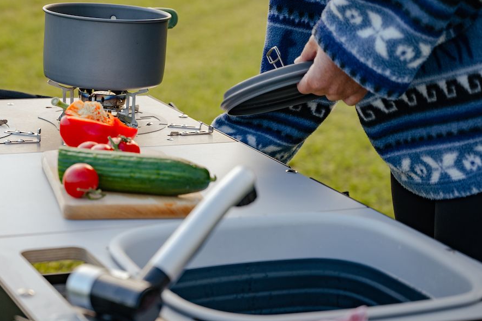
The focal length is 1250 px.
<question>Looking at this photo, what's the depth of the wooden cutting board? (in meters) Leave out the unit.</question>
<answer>1.55</answer>
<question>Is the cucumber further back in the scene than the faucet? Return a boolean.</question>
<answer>True</answer>
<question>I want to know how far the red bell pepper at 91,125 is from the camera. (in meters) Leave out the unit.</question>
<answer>1.78</answer>
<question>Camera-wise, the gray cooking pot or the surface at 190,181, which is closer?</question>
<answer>surface at 190,181</answer>
